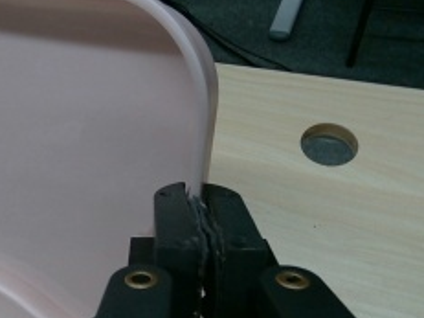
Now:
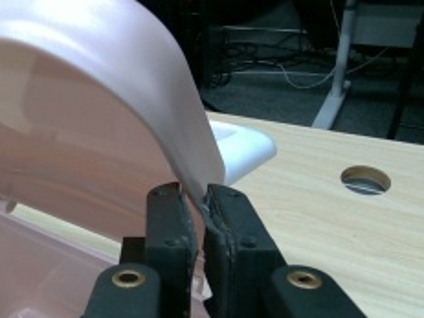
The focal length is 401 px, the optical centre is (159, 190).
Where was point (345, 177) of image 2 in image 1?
[305, 138]
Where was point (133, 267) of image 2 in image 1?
on the gripper
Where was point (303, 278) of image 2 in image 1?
on the gripper
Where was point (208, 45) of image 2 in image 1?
out of view
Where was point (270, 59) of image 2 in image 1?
out of view
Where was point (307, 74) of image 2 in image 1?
out of view
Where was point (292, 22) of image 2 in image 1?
out of view
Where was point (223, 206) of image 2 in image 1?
on the gripper
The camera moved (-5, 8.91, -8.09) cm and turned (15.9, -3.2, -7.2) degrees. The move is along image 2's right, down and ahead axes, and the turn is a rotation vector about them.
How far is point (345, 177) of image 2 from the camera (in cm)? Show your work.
Same point in image 1: (305, 138)
Lens distortion: small
Corrected for the turn = (305, 138) rotated by (-15.9, 3.2, 7.2) degrees = (331, 271)
Parallax in y = 271 - 177 = 94 px
Pixels from centre = 271 - 190 = 81 px
Depth = (focal length × move down - pixels from centre × move ahead) / parallax = (401 × 8.91 - 81 × (-8.09)) / 94 = (3572.91 - (-655.29)) / 94 = 4228.2 / 94 = 45.0 cm
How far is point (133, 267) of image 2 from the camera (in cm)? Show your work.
Same point in image 1: it moves with the camera, so can't triangulate
Estimated depth ≈ 7.0 cm
